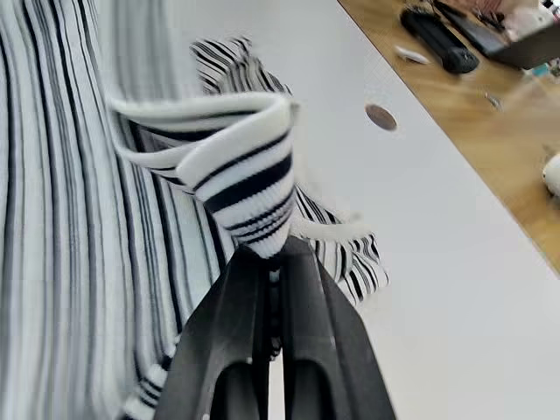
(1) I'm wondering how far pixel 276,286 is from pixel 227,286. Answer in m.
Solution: Estimated: 0.013 m.
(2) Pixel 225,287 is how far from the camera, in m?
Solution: The depth is 0.064 m.
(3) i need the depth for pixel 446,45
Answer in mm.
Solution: Close to 572 mm.
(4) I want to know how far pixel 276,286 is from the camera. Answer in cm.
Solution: I'd estimate 7.0 cm.
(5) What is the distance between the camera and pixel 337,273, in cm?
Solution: 19.4 cm, roughly.
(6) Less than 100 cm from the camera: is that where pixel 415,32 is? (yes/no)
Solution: yes
